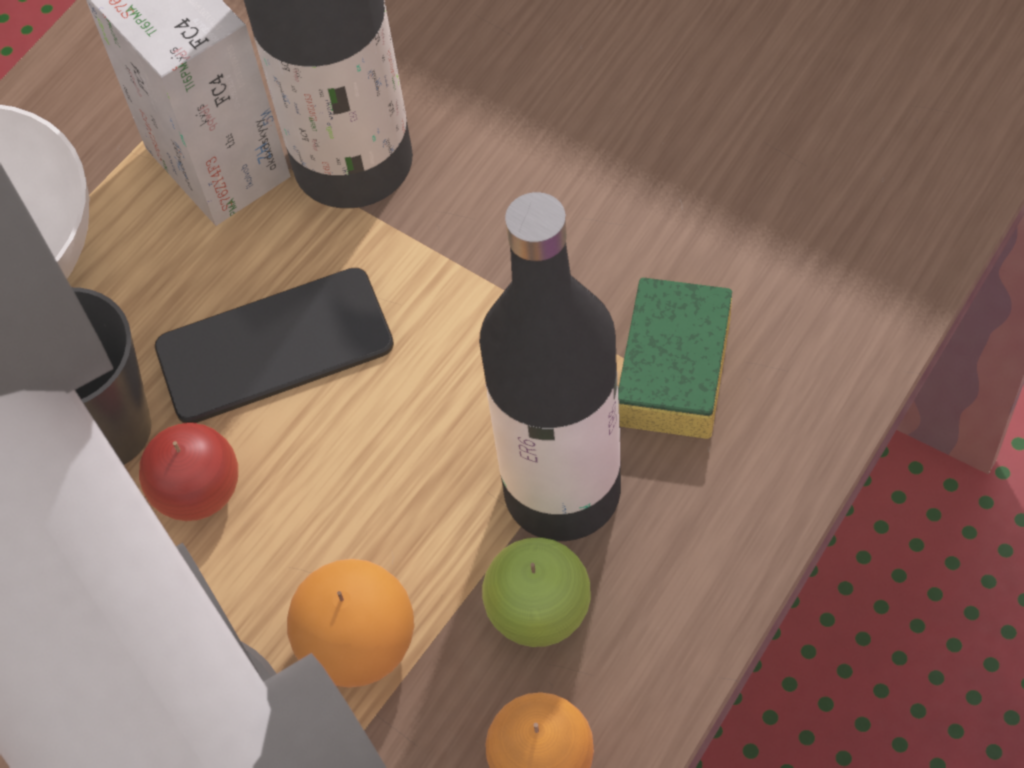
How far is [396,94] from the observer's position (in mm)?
1218

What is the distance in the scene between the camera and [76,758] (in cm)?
49.0

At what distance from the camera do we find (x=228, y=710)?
505 millimetres

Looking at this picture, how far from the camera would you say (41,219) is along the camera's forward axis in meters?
1.278

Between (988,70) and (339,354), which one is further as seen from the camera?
(988,70)

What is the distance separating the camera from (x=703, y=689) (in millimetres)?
1077

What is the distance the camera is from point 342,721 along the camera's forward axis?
512mm

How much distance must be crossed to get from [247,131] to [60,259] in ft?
0.508

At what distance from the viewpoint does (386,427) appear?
1.183 m

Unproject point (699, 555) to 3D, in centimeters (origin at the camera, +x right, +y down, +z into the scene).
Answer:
(11.8, 10.8, 112.1)

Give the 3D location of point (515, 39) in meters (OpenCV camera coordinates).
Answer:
(0.003, -0.259, 1.343)

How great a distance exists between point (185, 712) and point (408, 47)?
91.8 centimetres

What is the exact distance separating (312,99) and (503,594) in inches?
13.92

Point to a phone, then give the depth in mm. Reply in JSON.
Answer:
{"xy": [273, 345], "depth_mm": 1211}

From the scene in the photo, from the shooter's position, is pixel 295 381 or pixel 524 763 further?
pixel 295 381

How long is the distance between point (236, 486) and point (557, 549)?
0.231 metres

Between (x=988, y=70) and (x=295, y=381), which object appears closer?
(x=295, y=381)

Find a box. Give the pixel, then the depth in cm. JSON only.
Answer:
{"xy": [195, 97], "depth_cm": 116.7}

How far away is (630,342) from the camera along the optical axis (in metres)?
1.160
